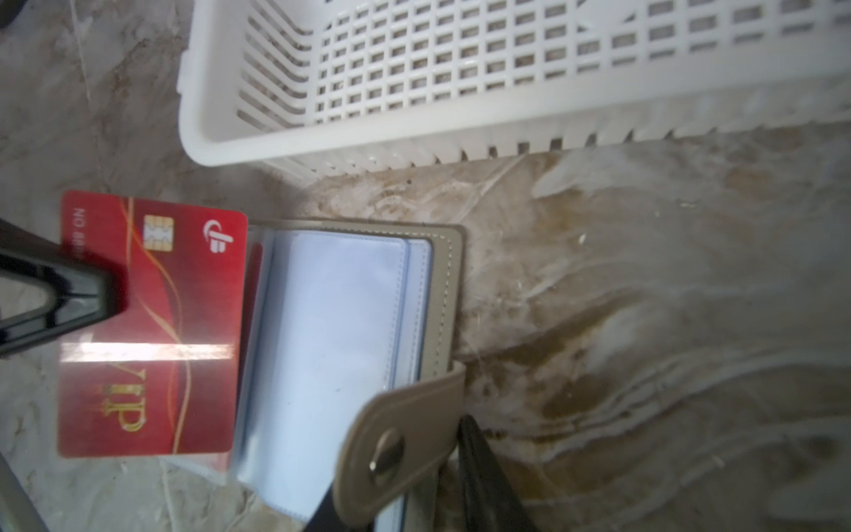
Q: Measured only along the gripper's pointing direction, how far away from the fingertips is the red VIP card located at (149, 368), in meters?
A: 0.014 m
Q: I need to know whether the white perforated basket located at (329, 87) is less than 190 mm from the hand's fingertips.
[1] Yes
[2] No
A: [1]
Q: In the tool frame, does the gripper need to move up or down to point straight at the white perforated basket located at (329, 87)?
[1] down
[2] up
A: [2]
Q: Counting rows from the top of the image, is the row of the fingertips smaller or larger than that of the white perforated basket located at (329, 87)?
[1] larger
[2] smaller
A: [1]
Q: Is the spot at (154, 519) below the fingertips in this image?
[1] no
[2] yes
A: [2]
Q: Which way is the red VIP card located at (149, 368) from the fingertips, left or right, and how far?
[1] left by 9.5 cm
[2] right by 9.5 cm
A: [1]
